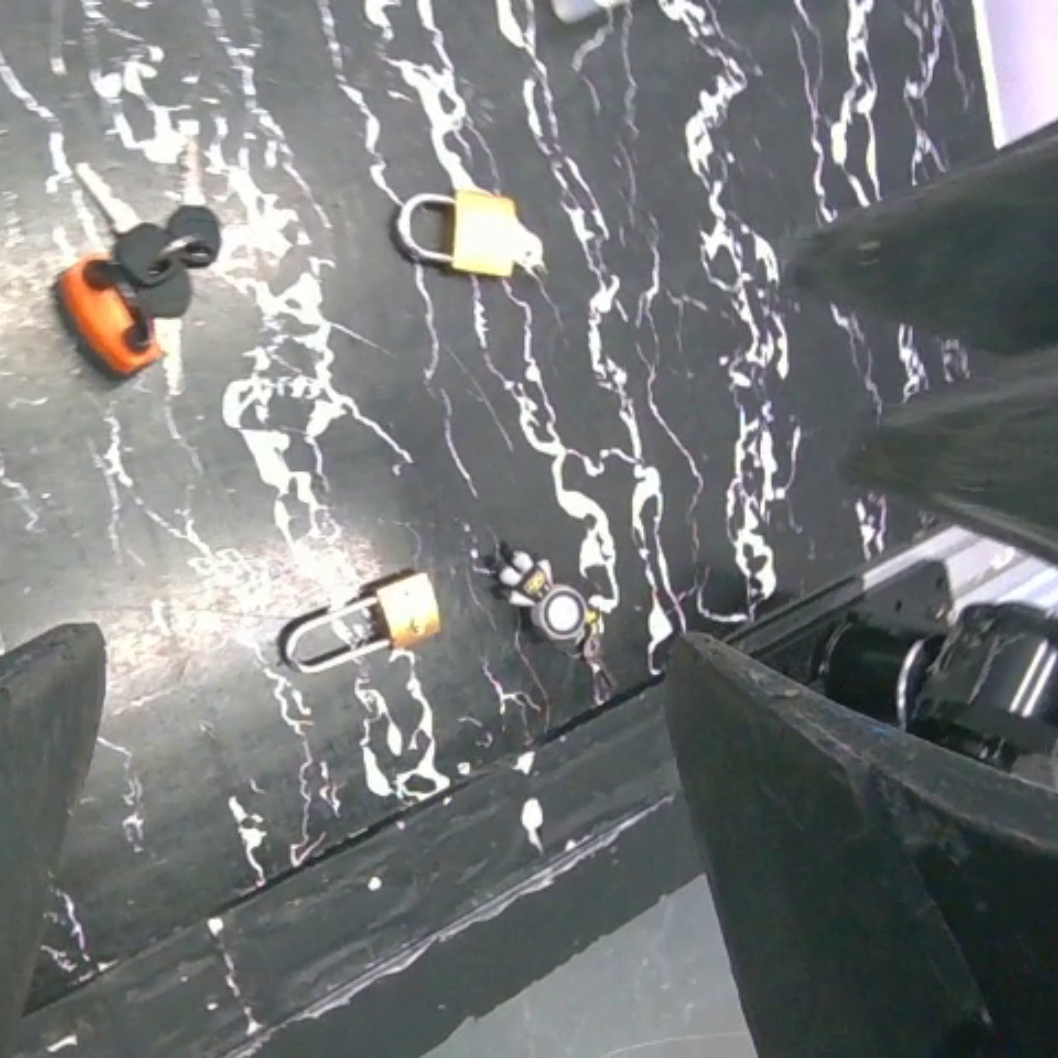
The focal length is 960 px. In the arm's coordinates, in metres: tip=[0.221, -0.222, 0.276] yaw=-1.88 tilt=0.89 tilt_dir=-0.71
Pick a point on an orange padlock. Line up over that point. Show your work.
Orange padlock: pixel (117, 336)
Spot straight below the gripper: (103, 536)
Error right in the picture ≈ 0.000 m
Error up in the picture ≈ 0.076 m
Picture right, in the arm's axes = (cos(yaw), sin(yaw)) = (cos(-1.88), sin(-1.88)) = (-0.304, -0.953)
Picture up, in the arm's axes = (-sin(yaw), cos(yaw)) = (0.953, -0.304)
Move = error right × picture right + error up × picture up = 0.000 × (-0.304, -0.953) + 0.076 × (0.953, -0.304) = (0.072, -0.023) m
Target = tip + move = (0.221, -0.222) + (0.072, -0.023) = (0.293, -0.245) m
Length of the move = √(0.072² + (-0.023)²) = 0.076 m
Lined up to begin with (within 0.02 m)? 0.076 ≥ 0.02, so no
